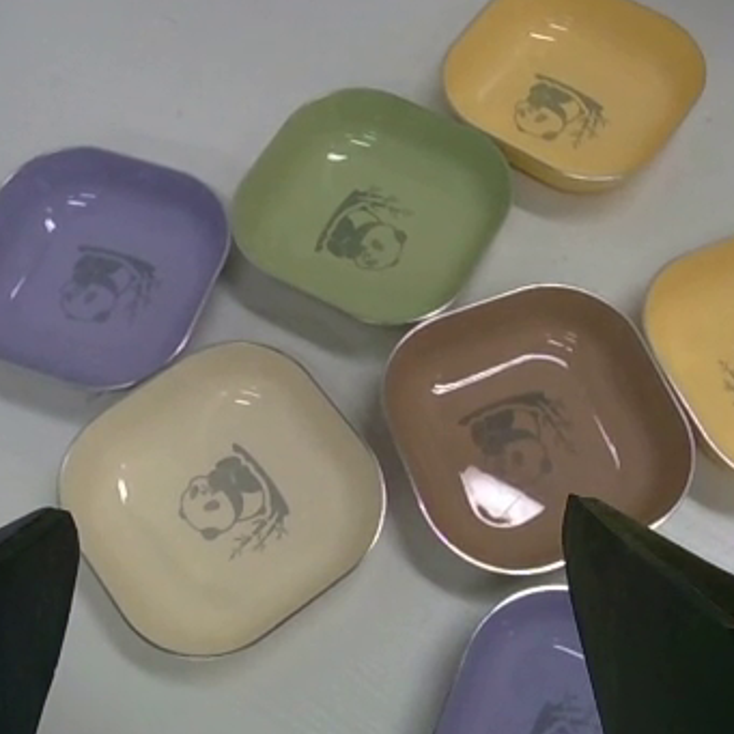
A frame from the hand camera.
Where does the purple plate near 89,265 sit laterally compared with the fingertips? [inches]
Left 5.8 in.
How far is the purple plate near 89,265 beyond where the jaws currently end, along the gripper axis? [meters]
0.309 m.
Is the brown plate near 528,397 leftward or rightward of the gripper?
Right.
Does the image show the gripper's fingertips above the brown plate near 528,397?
No.
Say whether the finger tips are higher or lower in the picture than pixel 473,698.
Higher.
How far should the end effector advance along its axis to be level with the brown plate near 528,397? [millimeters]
222 mm.
